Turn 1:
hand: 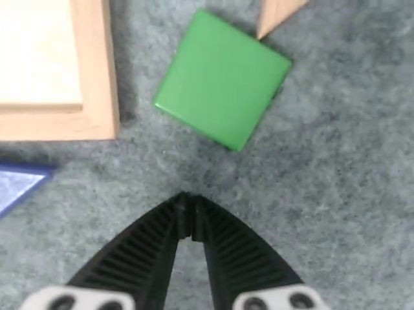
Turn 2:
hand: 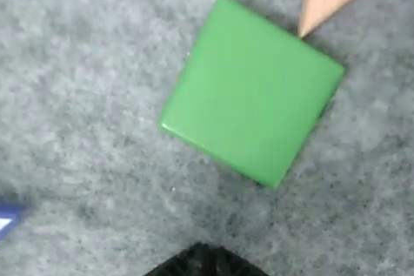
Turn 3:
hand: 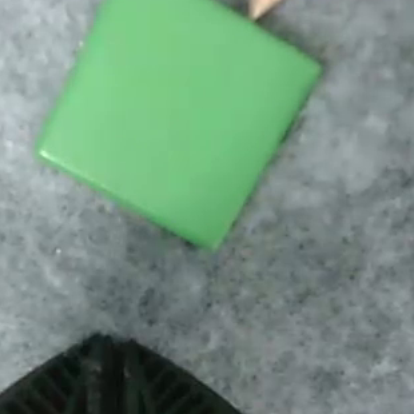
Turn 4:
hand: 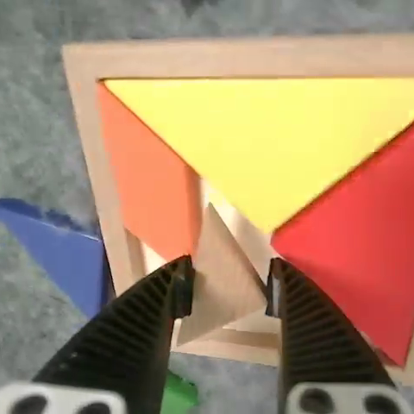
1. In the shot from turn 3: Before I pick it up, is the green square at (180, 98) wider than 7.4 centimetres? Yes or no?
no
